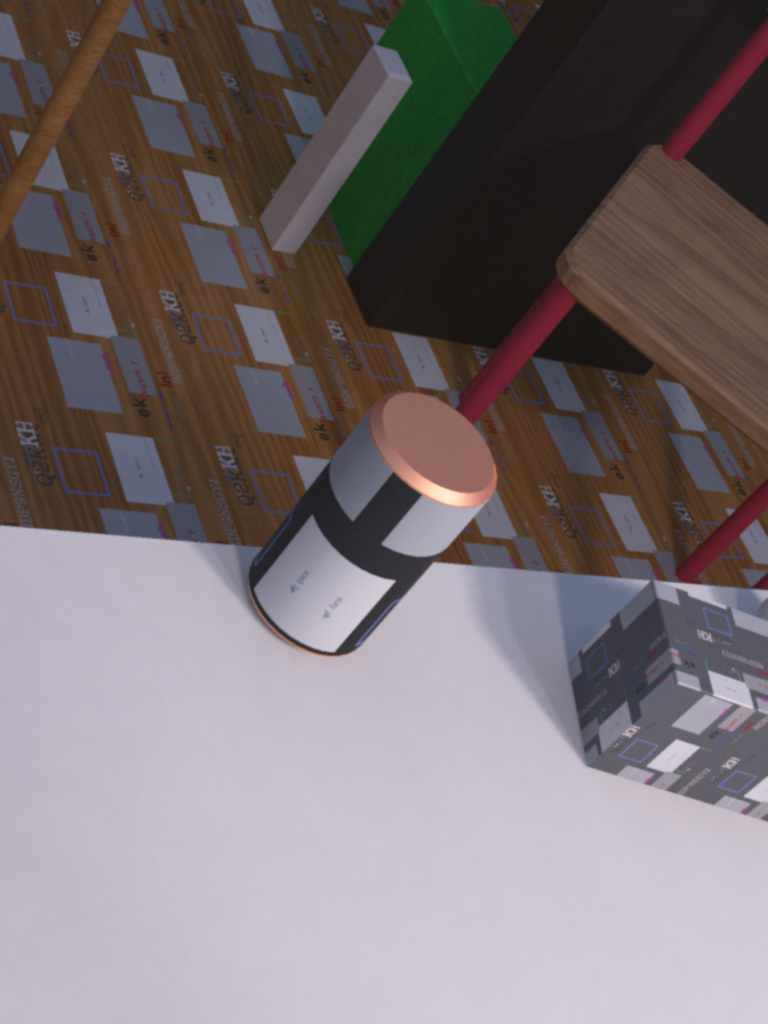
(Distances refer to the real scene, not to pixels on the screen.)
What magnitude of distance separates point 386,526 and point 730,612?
0.224m

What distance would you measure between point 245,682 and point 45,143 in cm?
128.5

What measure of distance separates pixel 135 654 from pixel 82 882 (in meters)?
0.122

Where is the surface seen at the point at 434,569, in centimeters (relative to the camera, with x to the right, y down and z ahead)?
(2.6, 3.0, 93.9)

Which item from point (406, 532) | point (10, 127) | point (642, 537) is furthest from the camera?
point (642, 537)

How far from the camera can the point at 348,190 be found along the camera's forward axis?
2.553m

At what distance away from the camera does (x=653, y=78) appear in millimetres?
2246

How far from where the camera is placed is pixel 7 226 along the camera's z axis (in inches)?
80.57

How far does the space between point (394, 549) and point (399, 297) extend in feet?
5.435

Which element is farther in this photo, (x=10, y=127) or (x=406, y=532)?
(x=10, y=127)

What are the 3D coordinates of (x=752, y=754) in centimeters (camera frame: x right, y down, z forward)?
(18.5, 12.1, 90.4)

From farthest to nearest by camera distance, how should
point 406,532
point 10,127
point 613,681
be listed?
point 10,127 → point 613,681 → point 406,532

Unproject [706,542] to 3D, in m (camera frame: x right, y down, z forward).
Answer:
(0.433, 0.041, 2.425)

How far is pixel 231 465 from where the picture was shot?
2114mm

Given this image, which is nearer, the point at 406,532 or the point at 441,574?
the point at 406,532

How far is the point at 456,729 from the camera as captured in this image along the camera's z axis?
86.8 centimetres

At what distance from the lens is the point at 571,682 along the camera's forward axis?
937 millimetres

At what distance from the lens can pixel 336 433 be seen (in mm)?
2263

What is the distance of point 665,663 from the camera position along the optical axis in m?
0.870

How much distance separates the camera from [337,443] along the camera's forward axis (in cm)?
225.1

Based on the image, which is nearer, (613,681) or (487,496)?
(487,496)

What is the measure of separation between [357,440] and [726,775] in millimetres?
278

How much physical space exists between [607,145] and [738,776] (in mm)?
1529
